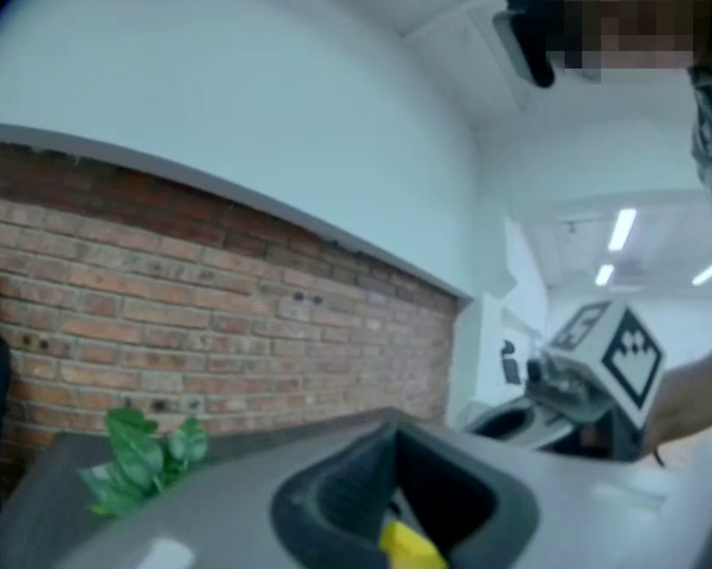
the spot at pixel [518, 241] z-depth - 243.0 centimeters
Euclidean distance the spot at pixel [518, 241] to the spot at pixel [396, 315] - 250.4 centimeters
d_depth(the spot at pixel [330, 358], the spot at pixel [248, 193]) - 22.6 centimeters
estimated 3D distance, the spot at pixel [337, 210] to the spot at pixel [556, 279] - 634.7 centimeters
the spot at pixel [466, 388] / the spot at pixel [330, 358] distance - 101.4 centimeters
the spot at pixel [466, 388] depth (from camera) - 122.3 centimeters
